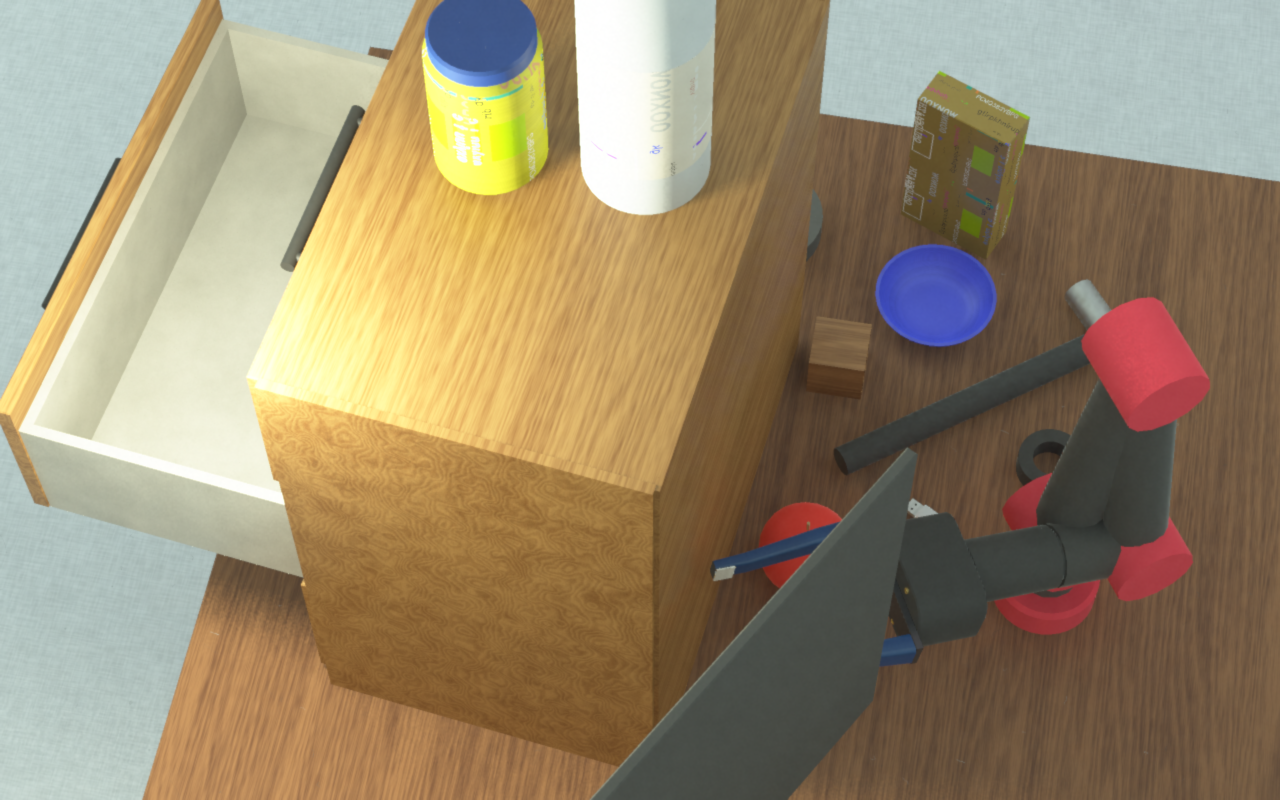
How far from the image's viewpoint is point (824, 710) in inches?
71.06

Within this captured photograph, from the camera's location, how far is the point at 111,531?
2.90m

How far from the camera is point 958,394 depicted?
7.180 feet

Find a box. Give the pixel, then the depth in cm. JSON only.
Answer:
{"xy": [963, 164], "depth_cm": 219.6}

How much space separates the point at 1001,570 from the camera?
1.95 m

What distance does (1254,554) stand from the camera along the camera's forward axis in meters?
2.14

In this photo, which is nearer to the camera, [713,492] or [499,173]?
[499,173]

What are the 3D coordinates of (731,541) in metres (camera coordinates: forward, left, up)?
(2.129, -0.075, -0.116)

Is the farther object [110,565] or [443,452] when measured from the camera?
[110,565]

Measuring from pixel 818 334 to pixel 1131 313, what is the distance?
416 mm

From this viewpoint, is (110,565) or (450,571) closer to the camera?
(450,571)

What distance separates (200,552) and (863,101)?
3.238 ft

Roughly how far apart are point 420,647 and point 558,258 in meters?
0.38

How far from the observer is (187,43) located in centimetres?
202.7

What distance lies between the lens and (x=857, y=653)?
1784mm

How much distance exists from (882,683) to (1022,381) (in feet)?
0.98

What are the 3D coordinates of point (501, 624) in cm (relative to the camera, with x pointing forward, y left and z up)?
(188.0, 10.0, -16.3)

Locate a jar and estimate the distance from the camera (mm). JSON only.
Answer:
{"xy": [486, 93], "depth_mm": 1655}

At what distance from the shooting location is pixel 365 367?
5.535 ft
